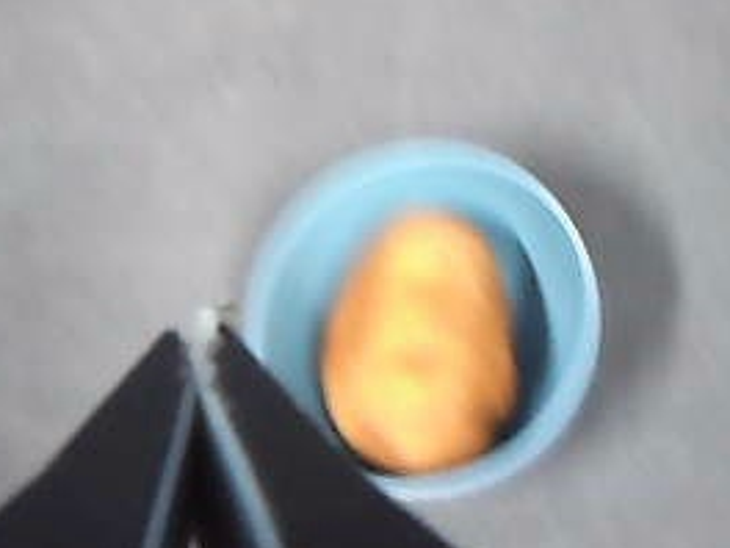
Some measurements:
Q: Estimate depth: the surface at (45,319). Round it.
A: About 0.55 m.
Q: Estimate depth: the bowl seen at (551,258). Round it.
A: About 0.44 m.
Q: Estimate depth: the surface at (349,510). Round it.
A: About 0.09 m.
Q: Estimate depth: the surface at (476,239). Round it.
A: About 0.45 m.
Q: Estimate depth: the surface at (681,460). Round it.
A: About 0.44 m.
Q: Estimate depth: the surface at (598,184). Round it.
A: About 0.49 m.
